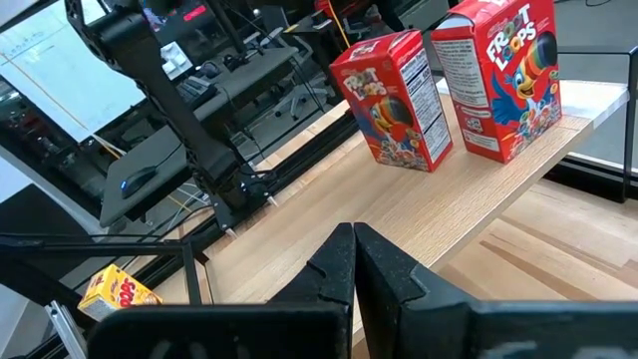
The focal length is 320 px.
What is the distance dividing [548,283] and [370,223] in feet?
0.660

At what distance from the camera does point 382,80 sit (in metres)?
0.270

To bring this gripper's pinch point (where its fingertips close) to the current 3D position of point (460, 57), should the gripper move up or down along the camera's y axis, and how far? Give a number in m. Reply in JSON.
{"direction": "up", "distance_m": 0.106}

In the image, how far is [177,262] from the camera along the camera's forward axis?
674mm

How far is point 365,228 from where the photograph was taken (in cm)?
9.8

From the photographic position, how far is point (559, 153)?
261 mm

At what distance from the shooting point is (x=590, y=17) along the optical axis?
2.311m

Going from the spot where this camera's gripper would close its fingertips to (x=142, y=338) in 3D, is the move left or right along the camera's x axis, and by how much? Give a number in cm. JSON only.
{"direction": "left", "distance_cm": 3.1}

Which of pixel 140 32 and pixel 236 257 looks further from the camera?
pixel 140 32

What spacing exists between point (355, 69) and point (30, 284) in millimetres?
676

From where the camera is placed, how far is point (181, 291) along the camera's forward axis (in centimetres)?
60.9

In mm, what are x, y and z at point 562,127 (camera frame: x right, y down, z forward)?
(203, -45, 273)

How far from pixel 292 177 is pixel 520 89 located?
52.3 centimetres

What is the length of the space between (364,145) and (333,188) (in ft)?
0.251

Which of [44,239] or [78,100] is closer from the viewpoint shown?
[44,239]

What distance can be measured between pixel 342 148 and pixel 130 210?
0.668 metres

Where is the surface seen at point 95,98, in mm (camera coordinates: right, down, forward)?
(-2098, -741, 2916)

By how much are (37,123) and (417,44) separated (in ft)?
12.082

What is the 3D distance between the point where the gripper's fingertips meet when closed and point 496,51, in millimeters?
193

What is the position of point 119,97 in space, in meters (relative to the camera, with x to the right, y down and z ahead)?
(-1.939, -0.774, 3.012)

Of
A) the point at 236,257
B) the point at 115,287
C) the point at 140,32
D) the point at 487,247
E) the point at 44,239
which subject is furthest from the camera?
the point at 44,239

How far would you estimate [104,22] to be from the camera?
0.425 m

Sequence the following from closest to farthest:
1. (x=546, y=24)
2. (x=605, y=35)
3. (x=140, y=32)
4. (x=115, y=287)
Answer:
(x=546, y=24) → (x=140, y=32) → (x=115, y=287) → (x=605, y=35)

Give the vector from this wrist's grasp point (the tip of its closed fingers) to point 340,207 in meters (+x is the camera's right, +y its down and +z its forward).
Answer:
(0.005, 0.011, 0.225)

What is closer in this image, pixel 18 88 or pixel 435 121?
pixel 435 121

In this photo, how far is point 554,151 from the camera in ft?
0.853

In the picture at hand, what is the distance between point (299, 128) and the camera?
3.017 m
